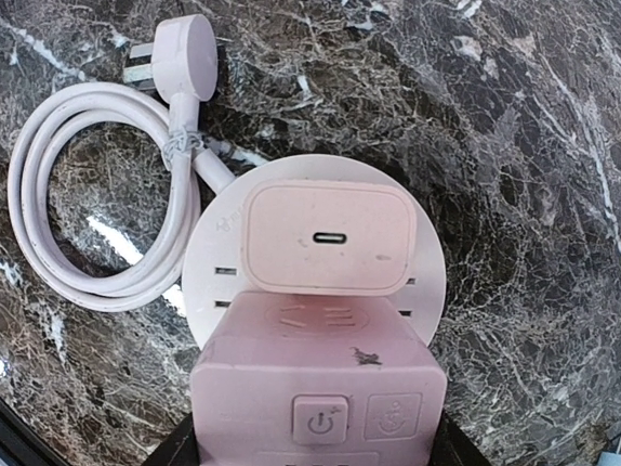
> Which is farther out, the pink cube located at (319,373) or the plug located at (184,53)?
I think the plug.
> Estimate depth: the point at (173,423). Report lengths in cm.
Estimated at 16.8 cm.
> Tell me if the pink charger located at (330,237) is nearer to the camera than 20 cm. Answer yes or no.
yes
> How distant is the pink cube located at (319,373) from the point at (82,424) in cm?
Approximately 18.2 cm.
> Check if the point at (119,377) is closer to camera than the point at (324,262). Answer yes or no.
no
